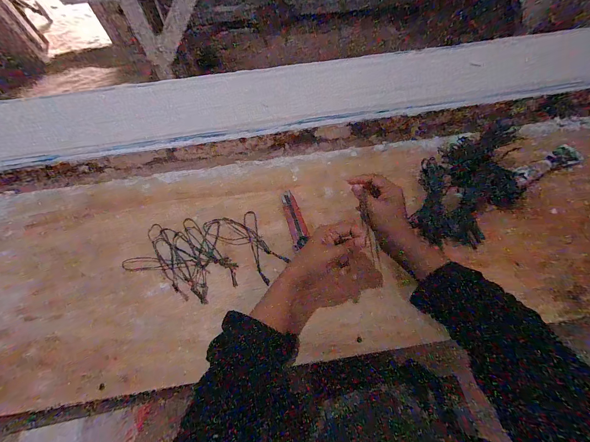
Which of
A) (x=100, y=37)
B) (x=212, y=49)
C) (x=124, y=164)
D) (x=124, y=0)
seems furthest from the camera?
(x=100, y=37)

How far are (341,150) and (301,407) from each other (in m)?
0.439

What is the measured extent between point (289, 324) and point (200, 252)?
7.35 inches

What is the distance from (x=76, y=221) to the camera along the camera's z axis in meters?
0.482

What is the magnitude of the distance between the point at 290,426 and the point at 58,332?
0.356 metres

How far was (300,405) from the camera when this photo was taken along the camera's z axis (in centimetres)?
34.3

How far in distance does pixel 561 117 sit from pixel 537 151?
124 millimetres

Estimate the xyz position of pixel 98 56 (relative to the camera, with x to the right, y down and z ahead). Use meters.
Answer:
(-1.391, -1.160, 1.897)

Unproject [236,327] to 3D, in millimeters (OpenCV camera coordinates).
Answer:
(-82, 150, 377)

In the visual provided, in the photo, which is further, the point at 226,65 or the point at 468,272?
the point at 226,65

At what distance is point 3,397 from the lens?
0.353m

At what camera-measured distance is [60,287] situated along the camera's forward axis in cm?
42.0

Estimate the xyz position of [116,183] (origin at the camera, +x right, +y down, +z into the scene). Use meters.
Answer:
(-0.342, -0.071, 0.515)

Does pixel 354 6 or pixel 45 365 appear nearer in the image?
pixel 45 365

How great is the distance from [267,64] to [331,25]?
0.338m

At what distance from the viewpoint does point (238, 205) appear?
1.605 ft

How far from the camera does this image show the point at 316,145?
543 millimetres

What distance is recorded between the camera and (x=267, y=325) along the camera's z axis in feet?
1.254

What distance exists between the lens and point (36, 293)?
412 mm

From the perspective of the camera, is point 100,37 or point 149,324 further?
point 100,37

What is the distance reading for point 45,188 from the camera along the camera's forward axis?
19.78 inches

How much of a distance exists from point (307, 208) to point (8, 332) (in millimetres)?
484

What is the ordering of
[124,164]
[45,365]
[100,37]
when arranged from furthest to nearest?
[100,37] > [124,164] > [45,365]
